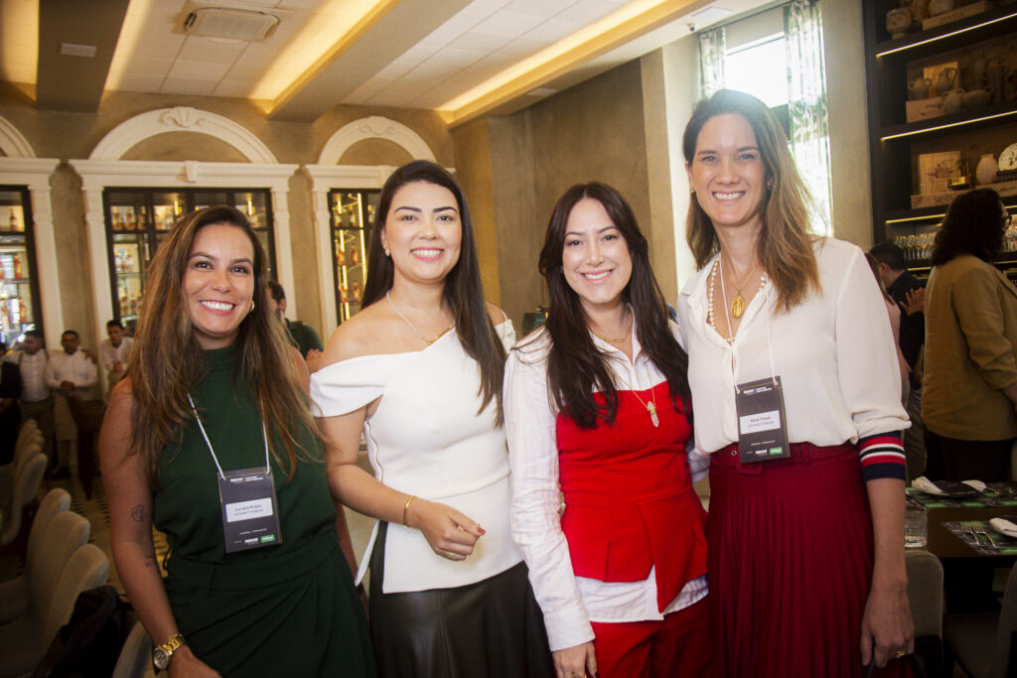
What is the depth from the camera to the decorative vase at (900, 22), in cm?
514.8
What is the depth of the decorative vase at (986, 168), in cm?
480.9
